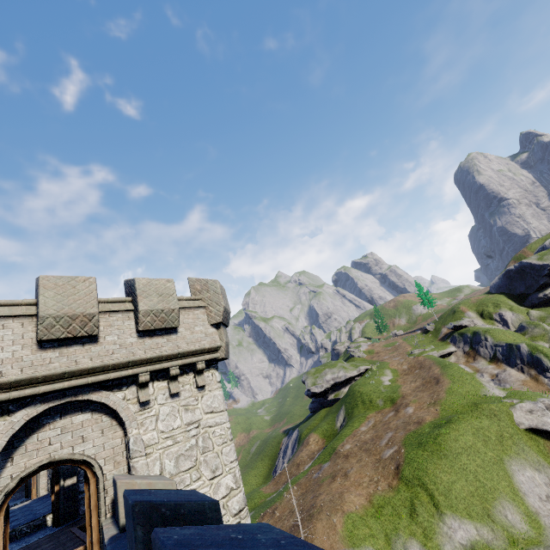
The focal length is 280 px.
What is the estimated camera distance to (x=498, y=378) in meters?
36.4

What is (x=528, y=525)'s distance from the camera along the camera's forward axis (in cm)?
1906

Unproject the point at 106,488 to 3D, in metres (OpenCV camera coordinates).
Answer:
(-4.63, 5.85, 7.54)

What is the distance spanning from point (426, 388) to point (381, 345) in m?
30.0

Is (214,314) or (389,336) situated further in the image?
(389,336)

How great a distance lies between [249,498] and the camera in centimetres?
3628

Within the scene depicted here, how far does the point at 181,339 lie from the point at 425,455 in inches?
995

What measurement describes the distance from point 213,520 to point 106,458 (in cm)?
533

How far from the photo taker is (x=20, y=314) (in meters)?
7.36

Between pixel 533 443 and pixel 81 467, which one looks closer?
pixel 81 467

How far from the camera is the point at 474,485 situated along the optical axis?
836 inches

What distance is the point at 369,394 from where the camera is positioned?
4069 cm

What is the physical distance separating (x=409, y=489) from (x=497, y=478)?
6.59 metres

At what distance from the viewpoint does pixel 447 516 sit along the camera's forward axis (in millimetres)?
20188

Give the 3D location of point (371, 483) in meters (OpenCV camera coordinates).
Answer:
(8.66, 18.66, 24.62)

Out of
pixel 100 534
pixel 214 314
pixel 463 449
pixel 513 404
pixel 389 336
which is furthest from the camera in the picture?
pixel 389 336

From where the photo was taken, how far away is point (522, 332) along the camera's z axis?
1829 inches

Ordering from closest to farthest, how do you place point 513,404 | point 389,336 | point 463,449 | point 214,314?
point 214,314 < point 463,449 < point 513,404 < point 389,336

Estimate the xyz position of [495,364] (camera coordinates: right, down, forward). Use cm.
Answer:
(3194, 1301, 3984)

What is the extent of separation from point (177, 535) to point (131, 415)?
698 cm

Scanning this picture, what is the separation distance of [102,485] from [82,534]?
187 inches

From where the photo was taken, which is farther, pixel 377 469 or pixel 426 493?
pixel 377 469

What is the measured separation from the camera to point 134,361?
8.66 m
